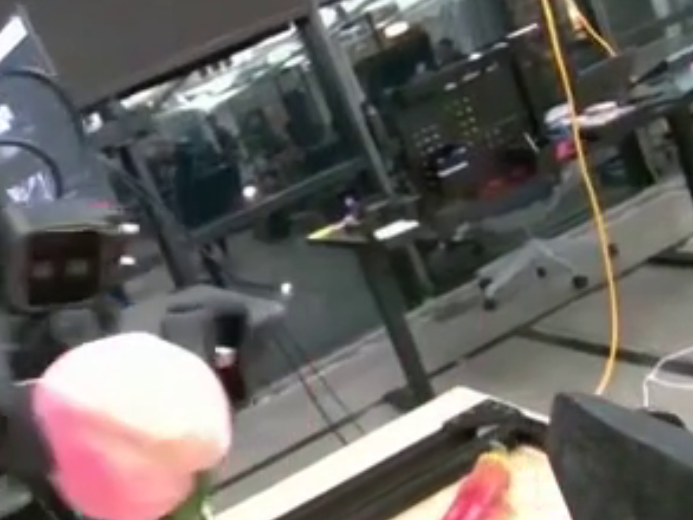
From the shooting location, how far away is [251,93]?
12.342ft

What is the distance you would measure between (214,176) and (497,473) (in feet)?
10.41

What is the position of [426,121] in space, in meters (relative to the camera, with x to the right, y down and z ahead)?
(0.242, -0.439, 2.547)

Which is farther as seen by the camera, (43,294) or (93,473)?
(43,294)

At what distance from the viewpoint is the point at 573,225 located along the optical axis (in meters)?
4.33

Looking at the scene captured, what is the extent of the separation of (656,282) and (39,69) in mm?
3138

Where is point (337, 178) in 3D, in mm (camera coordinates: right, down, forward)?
(-63, -404, 3893)

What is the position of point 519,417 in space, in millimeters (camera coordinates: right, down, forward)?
(167, 157, 795)

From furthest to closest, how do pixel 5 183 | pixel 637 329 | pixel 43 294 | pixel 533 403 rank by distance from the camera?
pixel 637 329 > pixel 533 403 > pixel 5 183 > pixel 43 294

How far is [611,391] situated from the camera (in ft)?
9.10

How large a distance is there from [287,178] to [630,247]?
5.666 ft

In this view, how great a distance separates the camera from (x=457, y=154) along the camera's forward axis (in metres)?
2.53

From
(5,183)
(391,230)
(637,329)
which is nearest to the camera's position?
(5,183)

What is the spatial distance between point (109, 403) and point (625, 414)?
221mm

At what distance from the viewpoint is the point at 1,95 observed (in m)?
1.09

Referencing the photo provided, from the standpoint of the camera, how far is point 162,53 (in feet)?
11.70

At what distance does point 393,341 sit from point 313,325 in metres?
0.93

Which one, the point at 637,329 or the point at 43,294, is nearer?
the point at 43,294

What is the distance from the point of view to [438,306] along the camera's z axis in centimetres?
410.7

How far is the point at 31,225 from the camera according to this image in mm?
341

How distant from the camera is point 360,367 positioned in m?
3.78

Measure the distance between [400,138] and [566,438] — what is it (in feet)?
8.12

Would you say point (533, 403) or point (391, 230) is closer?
point (391, 230)
